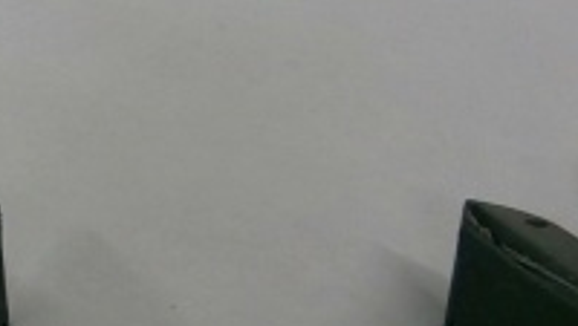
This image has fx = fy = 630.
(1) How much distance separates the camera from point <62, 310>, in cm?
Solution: Somewhere near 10.2 centimetres.
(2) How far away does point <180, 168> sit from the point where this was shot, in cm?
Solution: Somewhere near 12.1 centimetres.
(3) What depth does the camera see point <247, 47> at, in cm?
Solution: 14.0 centimetres.
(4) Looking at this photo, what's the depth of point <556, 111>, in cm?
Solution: That's 14.3 centimetres.
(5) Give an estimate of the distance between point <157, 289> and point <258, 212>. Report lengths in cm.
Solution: About 2.4 centimetres apart.
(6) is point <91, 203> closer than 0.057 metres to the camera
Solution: No
